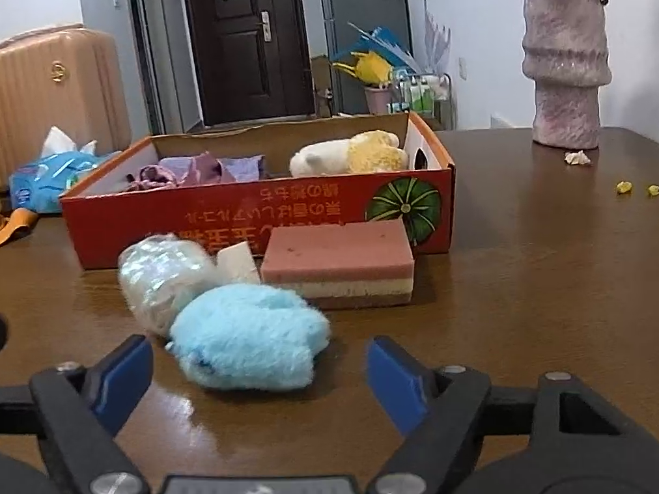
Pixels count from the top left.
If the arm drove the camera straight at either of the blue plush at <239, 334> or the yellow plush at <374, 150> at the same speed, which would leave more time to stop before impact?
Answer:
The yellow plush
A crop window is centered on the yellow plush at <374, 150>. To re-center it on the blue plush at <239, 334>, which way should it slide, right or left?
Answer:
Left
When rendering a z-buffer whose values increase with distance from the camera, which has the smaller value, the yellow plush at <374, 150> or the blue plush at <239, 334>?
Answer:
The blue plush
